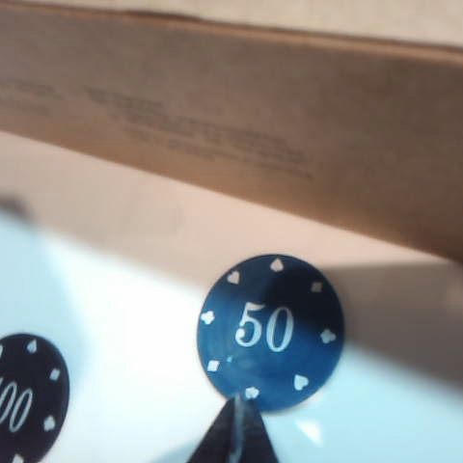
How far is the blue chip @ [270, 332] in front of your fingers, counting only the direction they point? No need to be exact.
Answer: Estimated 2cm.
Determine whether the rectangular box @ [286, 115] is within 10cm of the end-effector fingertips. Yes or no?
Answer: Yes.
